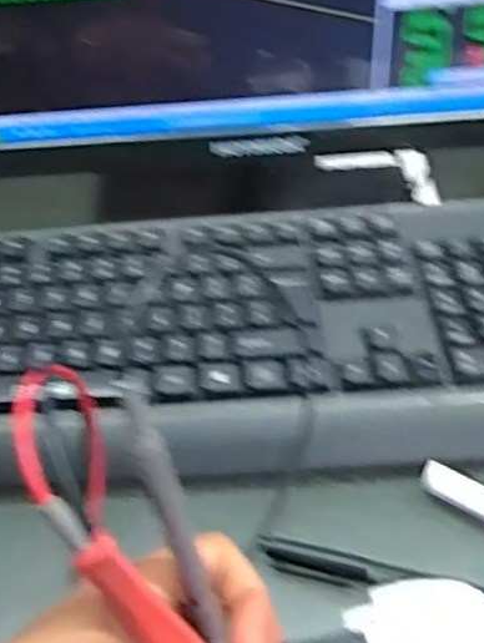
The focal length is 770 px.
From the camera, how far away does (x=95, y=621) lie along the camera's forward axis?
28.4cm

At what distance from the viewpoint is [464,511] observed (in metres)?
0.413

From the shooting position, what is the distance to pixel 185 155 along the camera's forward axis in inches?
21.85

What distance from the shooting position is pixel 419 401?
1.426ft

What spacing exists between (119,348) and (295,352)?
0.098 m

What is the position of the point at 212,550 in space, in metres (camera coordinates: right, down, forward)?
(-0.012, 0.081, 0.307)

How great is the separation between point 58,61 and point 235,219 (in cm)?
31.1

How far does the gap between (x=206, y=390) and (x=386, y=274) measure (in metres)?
0.130

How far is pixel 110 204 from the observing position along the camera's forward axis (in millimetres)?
570

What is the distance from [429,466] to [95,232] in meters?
0.233

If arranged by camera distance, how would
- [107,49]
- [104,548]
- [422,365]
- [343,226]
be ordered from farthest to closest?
[107,49], [343,226], [422,365], [104,548]

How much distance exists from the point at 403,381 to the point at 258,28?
1.363 ft

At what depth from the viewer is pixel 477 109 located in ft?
1.594

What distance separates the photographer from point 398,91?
0.471 m

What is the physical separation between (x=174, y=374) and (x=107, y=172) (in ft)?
0.652

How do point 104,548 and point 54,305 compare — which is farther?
point 54,305

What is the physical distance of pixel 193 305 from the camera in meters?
0.452

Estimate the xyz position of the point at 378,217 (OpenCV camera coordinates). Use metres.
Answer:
(0.085, -0.068, 0.491)

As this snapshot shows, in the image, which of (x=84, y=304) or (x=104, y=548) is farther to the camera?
(x=84, y=304)

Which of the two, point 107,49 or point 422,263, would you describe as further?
point 107,49

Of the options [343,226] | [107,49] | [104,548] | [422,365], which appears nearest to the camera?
[104,548]

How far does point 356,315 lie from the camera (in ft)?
1.492

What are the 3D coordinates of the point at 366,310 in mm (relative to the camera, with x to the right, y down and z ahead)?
(70, -9, 457)
